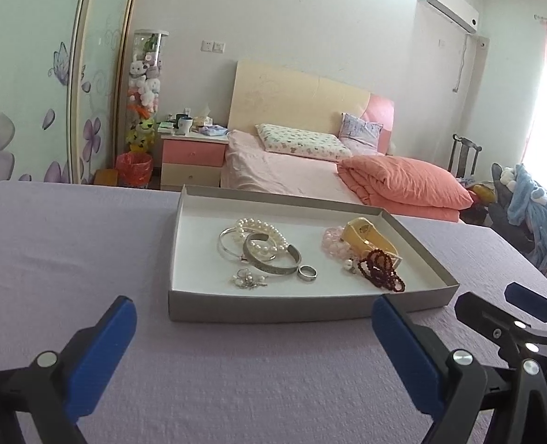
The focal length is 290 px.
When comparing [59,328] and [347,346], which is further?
[347,346]

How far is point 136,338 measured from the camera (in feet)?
0.62

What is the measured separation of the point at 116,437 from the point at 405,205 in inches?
57.38

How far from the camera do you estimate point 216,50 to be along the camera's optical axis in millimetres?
1851

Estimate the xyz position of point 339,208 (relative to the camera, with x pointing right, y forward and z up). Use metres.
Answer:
(0.103, 0.444, 0.021)

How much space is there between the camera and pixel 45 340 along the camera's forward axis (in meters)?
0.15

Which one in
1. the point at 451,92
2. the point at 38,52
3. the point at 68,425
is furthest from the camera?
the point at 451,92

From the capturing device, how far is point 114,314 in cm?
8.6

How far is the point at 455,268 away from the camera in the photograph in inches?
15.89

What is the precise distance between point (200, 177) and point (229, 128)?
464 millimetres

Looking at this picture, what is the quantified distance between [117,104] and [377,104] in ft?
7.16

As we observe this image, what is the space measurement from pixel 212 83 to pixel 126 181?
0.98 meters

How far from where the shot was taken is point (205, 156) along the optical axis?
1.90m

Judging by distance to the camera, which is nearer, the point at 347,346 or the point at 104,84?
the point at 347,346

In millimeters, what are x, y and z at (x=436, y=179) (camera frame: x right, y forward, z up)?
(892, 1376, 226)

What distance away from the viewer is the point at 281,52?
1.97m

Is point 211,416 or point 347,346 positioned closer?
point 211,416

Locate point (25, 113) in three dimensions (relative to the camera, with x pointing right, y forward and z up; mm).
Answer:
(-879, 679, 393)

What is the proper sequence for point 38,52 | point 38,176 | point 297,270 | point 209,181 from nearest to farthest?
point 297,270
point 38,52
point 38,176
point 209,181

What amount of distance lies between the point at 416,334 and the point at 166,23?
2.32 meters

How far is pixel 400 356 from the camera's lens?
0.09m

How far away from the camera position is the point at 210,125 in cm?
197.0

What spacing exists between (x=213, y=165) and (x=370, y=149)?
4.262 feet
